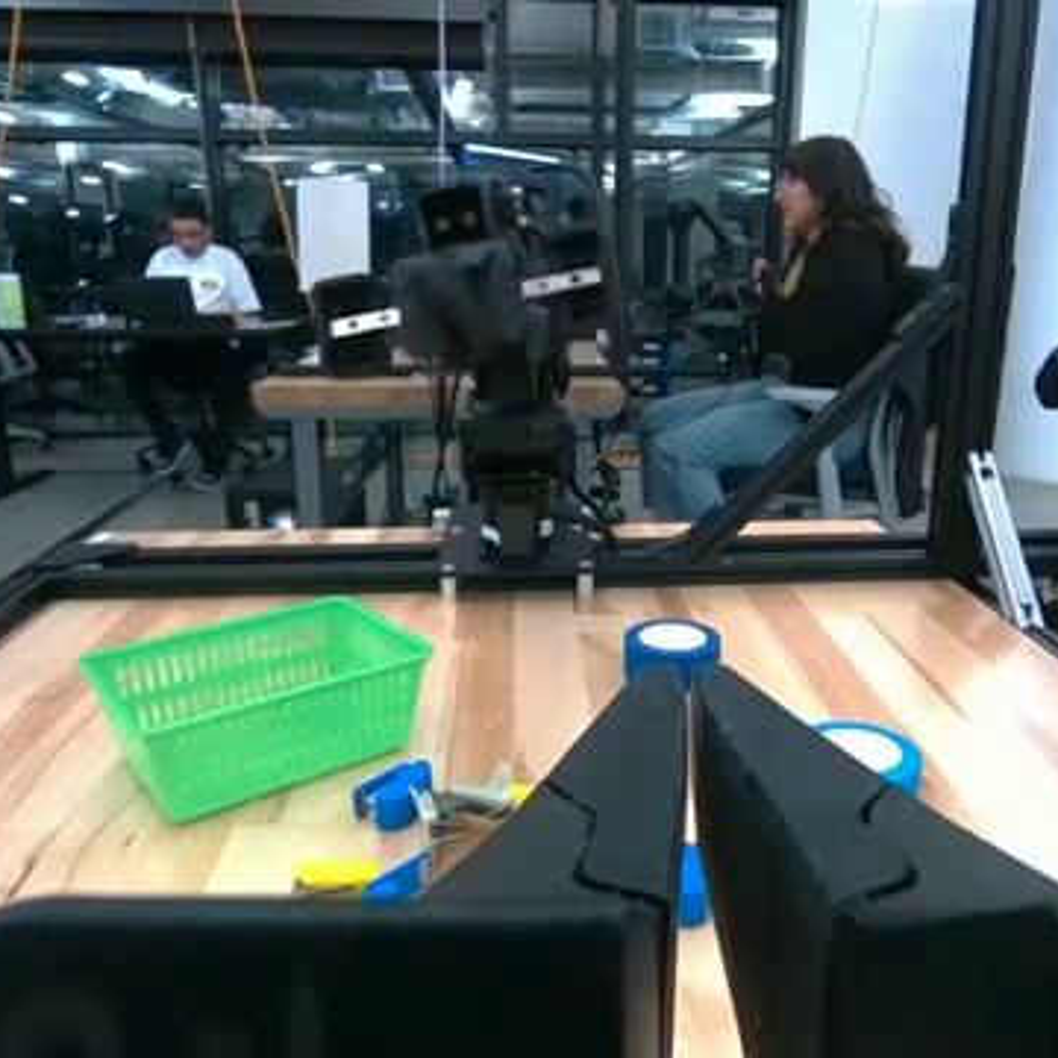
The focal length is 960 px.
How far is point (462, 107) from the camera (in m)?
4.292
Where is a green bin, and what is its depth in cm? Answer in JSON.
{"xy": [260, 709], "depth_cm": 44.5}
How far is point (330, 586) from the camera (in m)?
0.756
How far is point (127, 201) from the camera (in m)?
4.505
